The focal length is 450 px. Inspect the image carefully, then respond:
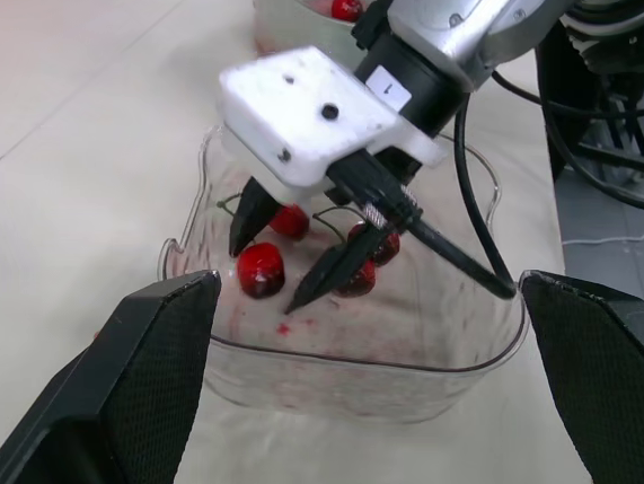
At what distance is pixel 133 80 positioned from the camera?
0.376 m

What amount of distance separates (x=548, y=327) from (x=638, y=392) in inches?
1.07

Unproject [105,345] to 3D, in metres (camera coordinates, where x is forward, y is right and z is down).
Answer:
(0.065, -0.031, 0.015)

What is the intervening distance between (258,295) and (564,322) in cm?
18.4

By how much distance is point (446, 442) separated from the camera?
0.210 m

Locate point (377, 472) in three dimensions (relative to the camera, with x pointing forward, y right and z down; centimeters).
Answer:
(19.9, 2.5, 10.5)

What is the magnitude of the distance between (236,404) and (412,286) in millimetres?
124

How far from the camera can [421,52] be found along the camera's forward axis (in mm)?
175

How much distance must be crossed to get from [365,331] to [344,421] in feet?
0.172

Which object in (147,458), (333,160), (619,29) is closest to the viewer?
(147,458)

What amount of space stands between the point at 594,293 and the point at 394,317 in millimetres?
183

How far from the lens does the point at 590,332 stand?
0.243ft

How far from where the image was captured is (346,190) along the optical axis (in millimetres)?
145

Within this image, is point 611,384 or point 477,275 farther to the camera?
point 477,275

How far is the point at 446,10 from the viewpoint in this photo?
0.533ft

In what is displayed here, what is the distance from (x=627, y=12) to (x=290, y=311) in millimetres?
237

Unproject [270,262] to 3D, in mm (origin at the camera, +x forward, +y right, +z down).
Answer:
(244, -28, 11)

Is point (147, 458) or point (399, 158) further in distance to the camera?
point (399, 158)

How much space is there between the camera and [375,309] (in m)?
0.257

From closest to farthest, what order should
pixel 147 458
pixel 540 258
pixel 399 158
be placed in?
pixel 147 458
pixel 399 158
pixel 540 258

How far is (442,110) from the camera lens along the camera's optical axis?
0.185 metres

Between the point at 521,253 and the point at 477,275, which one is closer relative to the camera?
the point at 477,275

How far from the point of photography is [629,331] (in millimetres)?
65
